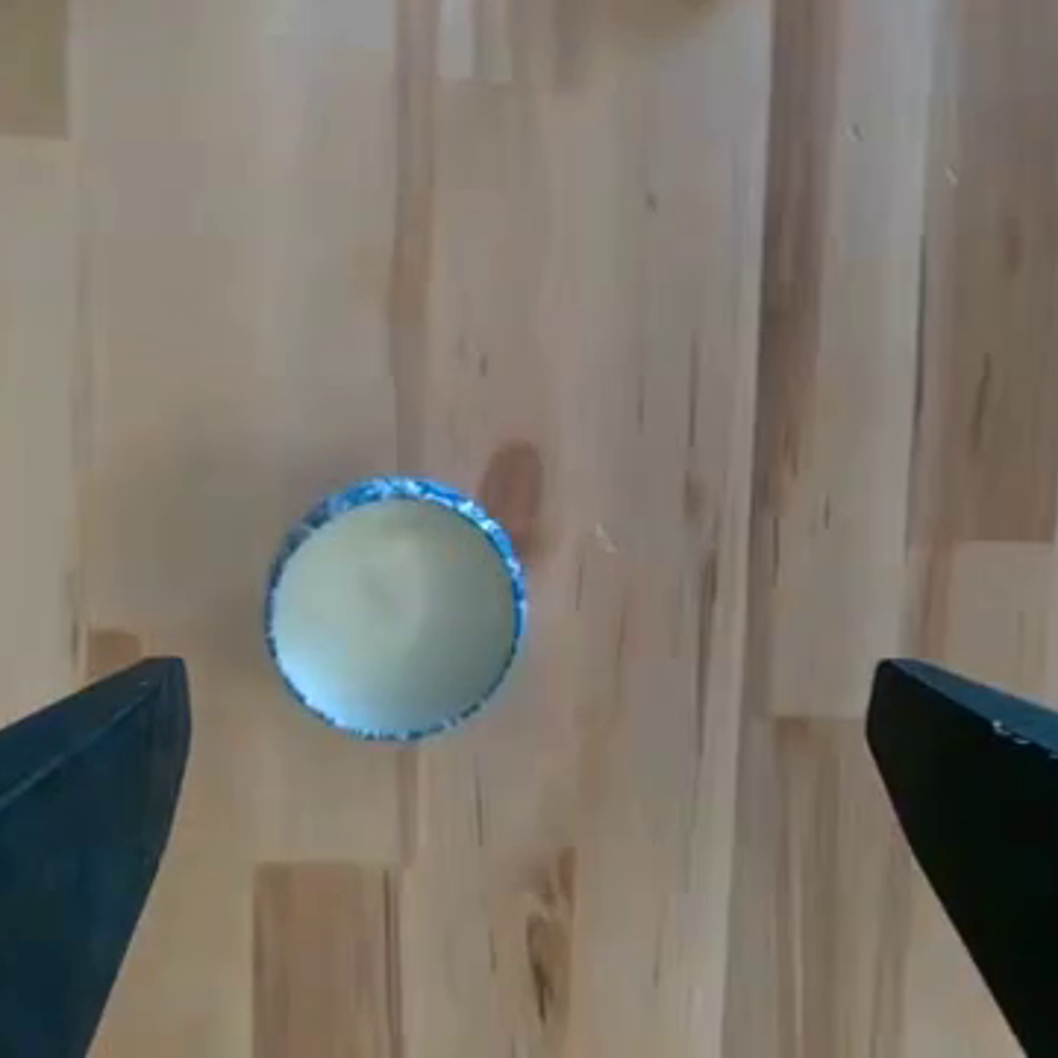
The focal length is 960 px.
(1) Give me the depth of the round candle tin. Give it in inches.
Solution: about 9.0 in
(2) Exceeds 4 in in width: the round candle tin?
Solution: no
